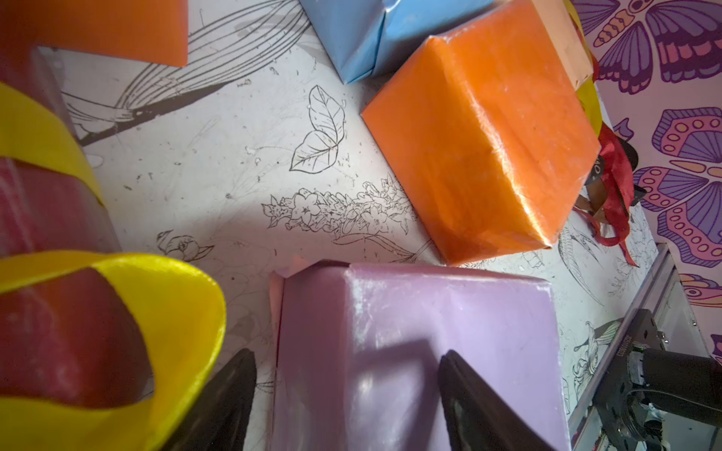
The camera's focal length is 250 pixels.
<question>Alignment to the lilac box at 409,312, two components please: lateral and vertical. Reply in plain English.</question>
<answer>Needs 22 millimetres to the right and 18 millimetres up to point at the lilac box at 409,312.</answer>
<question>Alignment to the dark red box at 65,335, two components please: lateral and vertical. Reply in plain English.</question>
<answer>Needs 63 millimetres to the left and 42 millimetres up to point at the dark red box at 65,335.</answer>
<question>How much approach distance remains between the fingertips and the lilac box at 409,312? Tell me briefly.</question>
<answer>Approx. 6 millimetres.</answer>
